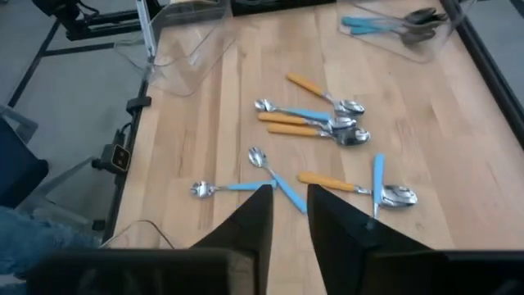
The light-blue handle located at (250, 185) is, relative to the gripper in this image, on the left.
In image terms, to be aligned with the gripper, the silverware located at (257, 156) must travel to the right.
